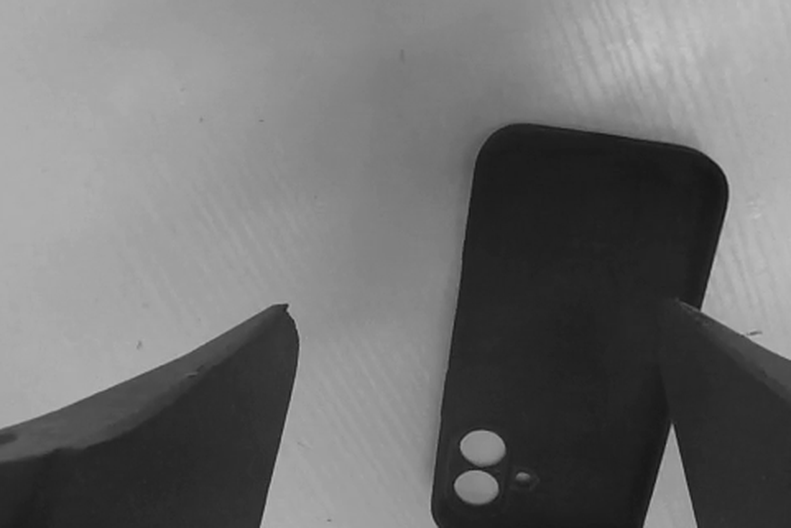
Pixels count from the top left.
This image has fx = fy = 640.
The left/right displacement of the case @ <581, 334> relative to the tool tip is 3.4 cm right.
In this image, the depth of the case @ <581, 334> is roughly 21.7 cm.
